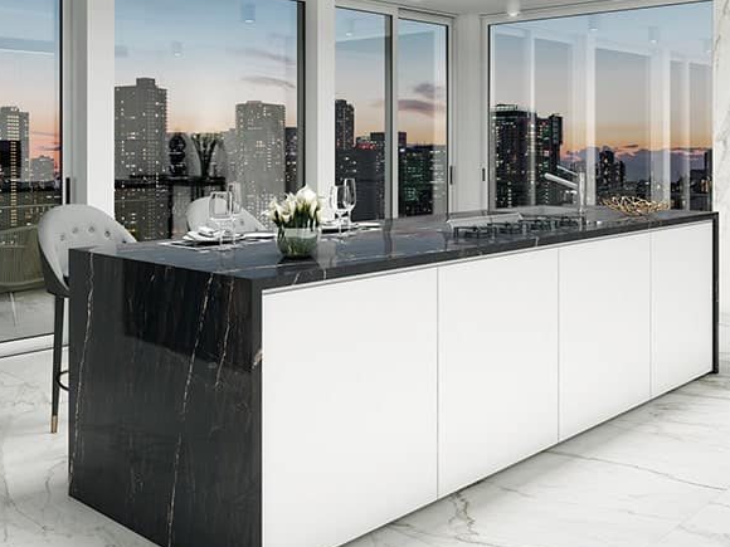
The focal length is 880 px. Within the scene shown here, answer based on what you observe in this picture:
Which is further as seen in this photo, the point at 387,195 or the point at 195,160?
the point at 387,195

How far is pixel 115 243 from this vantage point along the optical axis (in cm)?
413

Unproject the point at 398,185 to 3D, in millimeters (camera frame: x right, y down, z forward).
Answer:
(314, -819, 8159)

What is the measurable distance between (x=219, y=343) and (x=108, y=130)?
3.64 m

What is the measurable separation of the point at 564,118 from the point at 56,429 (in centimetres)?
549

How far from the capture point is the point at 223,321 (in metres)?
2.47

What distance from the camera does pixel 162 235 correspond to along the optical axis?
6.22 metres

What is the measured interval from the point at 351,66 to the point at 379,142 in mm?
750

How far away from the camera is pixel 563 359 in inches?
140

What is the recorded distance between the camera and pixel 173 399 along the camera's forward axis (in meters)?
2.67

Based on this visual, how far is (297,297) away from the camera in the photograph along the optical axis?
2.50 meters

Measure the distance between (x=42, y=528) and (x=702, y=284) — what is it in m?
3.41

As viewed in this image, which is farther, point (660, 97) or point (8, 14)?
point (660, 97)

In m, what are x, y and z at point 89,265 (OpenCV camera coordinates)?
(-0.93, -0.03, 3.05)

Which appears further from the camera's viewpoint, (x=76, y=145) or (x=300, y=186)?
(x=300, y=186)

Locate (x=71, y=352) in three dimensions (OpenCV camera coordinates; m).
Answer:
(-1.03, 0.28, 3.17)

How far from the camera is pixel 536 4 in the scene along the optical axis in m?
7.73

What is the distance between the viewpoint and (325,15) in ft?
22.8

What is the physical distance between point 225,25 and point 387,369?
174 inches

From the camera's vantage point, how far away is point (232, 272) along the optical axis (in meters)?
2.48

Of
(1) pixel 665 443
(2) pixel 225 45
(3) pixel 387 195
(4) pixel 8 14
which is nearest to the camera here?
(1) pixel 665 443

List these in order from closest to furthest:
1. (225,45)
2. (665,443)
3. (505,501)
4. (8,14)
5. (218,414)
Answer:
1. (218,414)
2. (505,501)
3. (665,443)
4. (8,14)
5. (225,45)

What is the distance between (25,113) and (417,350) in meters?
3.73
